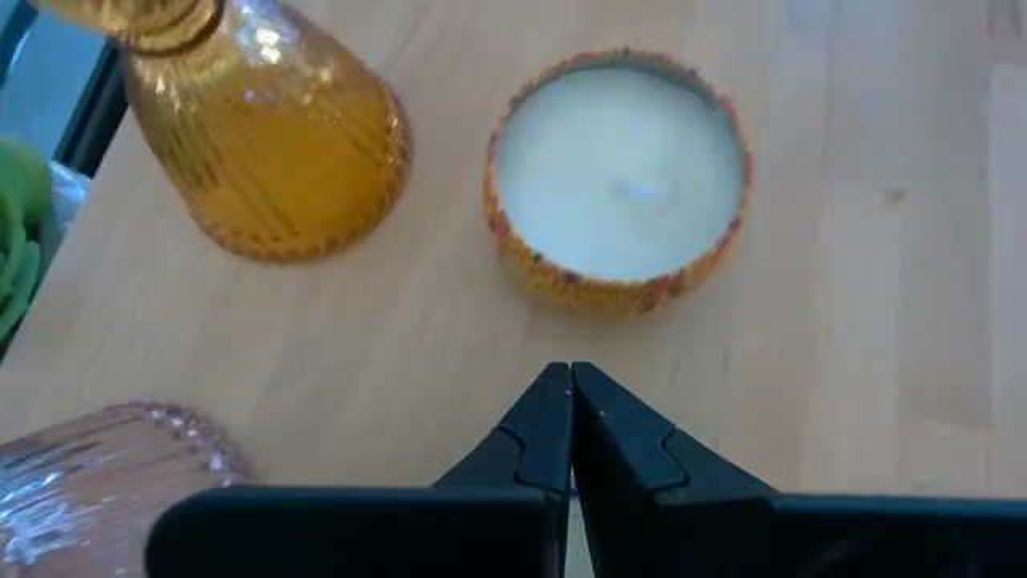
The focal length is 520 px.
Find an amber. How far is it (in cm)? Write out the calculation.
Pixel: (273, 122)
Edge pixels: (154, 151), (320, 31)
Apparent size = √((320 − 154)² + (151 − 31)²) = 205 px
Physical size ≈ 4.8 cm
Distance from the camera = focal length × physical size ÷ apparent size = 520 × 4.8 ÷ 205 = 12.2 cm
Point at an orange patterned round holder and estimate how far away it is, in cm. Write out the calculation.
Pixel: (618, 170)
Edge pixels: (485, 182), (751, 182)
Apparent size = 751 − 485 = 266 px
Physical size ≈ 5.9 cm
Distance from the camera = focal length × physical size ÷ apparent size = 520 × 5.9 ÷ 266 = 11.5 cm
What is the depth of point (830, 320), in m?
0.283
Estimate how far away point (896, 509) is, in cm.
3.4
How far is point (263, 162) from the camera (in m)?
0.117
